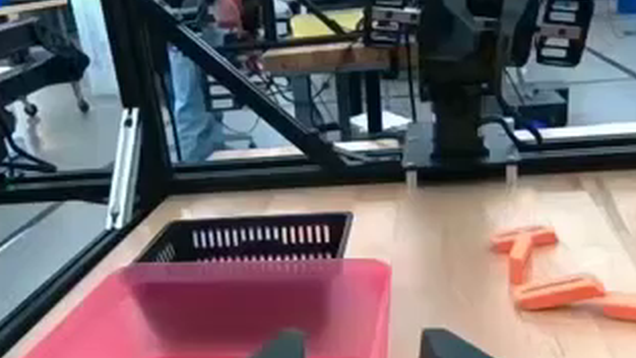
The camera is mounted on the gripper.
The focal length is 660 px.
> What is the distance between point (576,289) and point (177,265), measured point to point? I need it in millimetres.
272 millimetres.
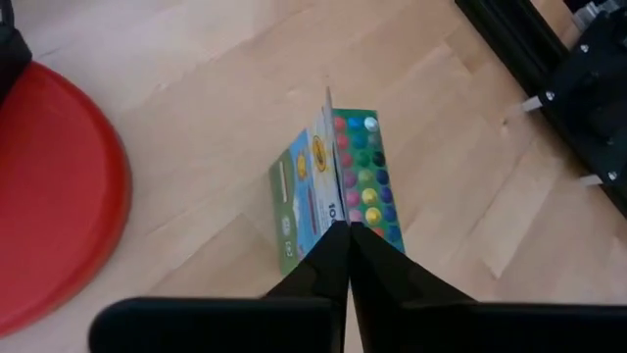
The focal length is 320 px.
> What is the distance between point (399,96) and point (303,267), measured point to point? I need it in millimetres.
242 millimetres.
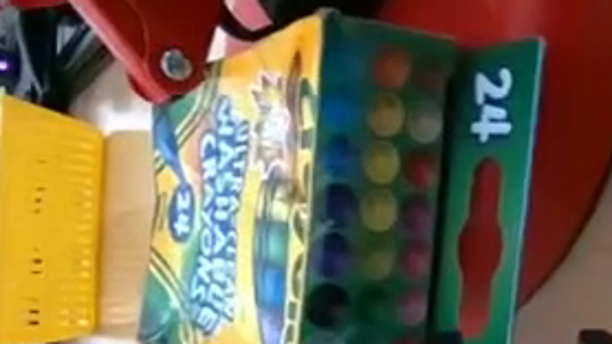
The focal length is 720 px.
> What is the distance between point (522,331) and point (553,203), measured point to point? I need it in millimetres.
34 millimetres.
